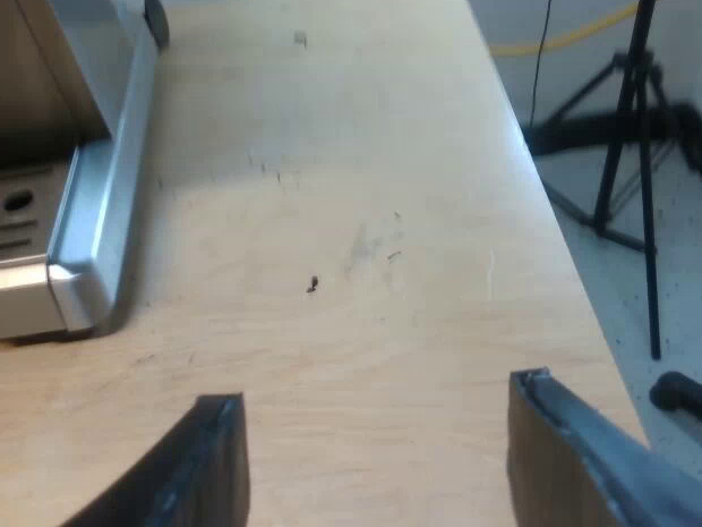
Prompt: Determine whether the point at [442, 319] or the grey floor at pixel [670, 275] is closer to the camera.
Response: point at [442, 319]

Prompt: camera to the point at [24, 162] longer than camera to the black tripod stand at pixel [639, 128]? Answer yes or no.
Response: No

Prompt: Along the optical axis, what's the offset from the point at [127, 417] to the point at [95, 128] (cm)? A rough figure will do.
Response: 8

Prompt: Checking: how far is the grey floor at pixel [670, 275] from the black tripod stand at pixel [639, 128] (cm)? A rough figure will do.
Response: 31

Prompt: Judging from the image, how far is the point at [24, 162] from the point at [479, 509] (cm)? A rough figure will do.
Response: 36

